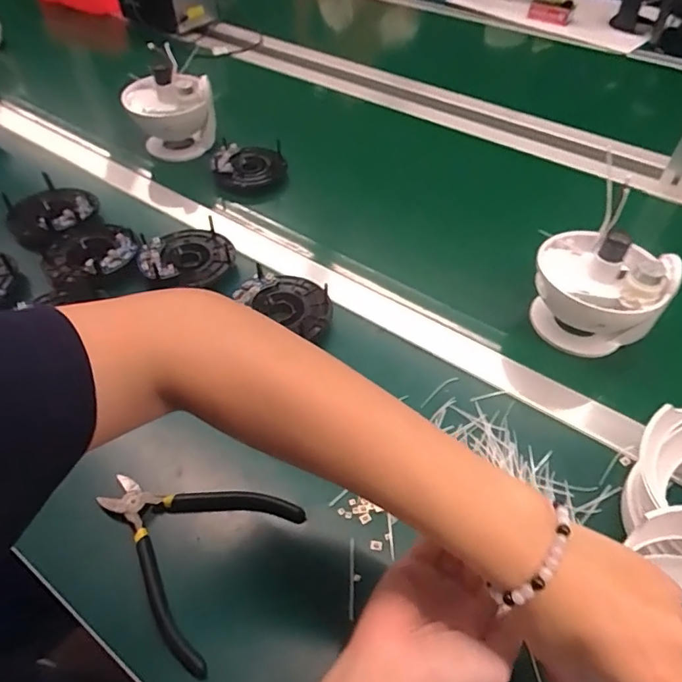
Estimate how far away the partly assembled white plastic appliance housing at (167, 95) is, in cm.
70.5
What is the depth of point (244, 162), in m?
0.658
